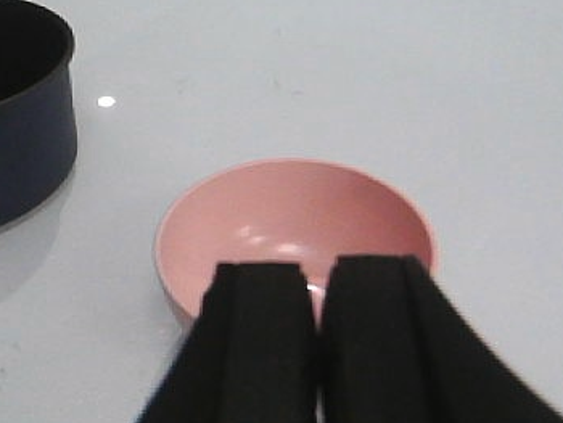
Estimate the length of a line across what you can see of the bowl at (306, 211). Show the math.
True size ≈ 13.4 cm
Opposite edges: (155, 246), (430, 229)
Apparent size = √((430 - 155)² + (246 - 229)²) = 276 px
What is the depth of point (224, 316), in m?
0.097
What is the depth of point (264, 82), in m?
0.628
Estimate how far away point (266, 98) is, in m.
0.606
